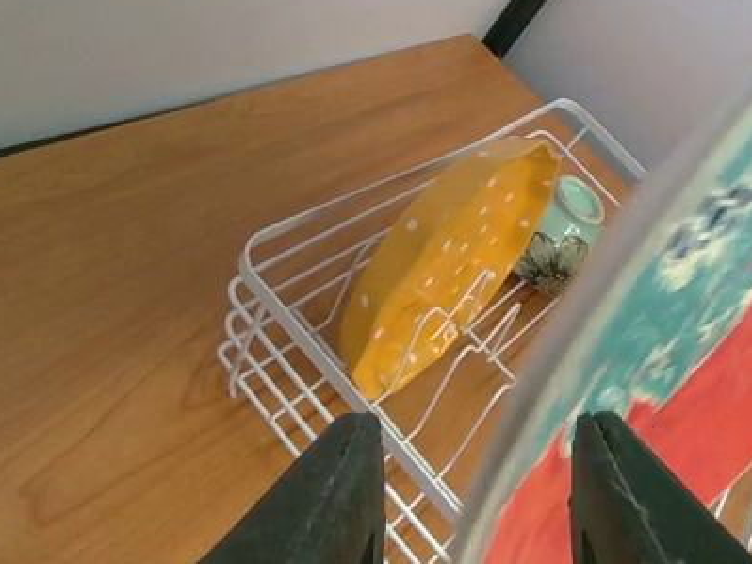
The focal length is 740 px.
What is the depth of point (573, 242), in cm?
61.6
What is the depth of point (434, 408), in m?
0.51
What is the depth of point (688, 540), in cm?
6.1
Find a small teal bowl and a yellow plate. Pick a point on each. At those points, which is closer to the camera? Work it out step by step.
Small teal bowl: pixel (573, 219), depth ≈ 61.6 cm
Yellow plate: pixel (398, 289), depth ≈ 38.2 cm
Depths: 38.2 < 61.6
Closer to the camera: yellow plate
